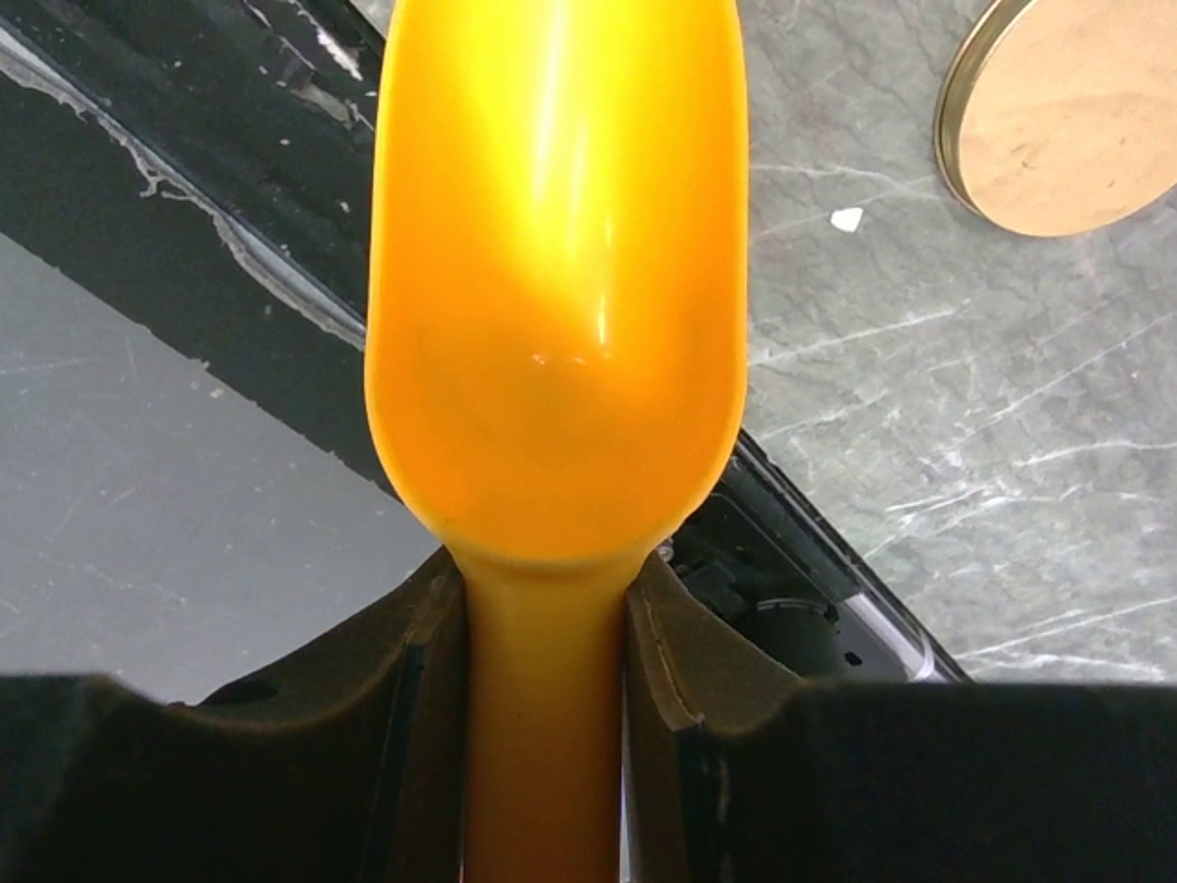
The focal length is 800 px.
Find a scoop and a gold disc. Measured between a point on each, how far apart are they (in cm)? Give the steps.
Scoop: pixel (559, 275), depth ≈ 12.5 cm
Gold disc: pixel (1097, 87), depth ≈ 22.1 cm
Gap in the image plane ≈ 16.4 cm
Depth gap = 22.1 - 12.5 = 9.6 cm
Total distance = √(gap in the image plane² + depth gap²) = √(16.4² + 9.6²) = 19.0 cm
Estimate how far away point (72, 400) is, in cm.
28.1
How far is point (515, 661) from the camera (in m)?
0.11
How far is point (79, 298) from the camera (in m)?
0.25
